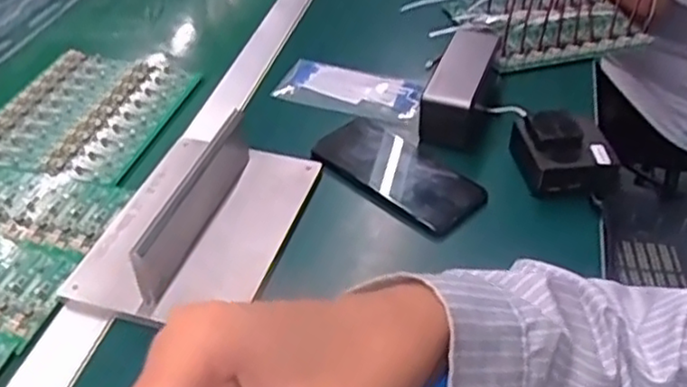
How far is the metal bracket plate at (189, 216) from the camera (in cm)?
55.5
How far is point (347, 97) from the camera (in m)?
0.698
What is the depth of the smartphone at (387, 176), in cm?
61.0
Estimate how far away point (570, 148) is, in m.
0.583
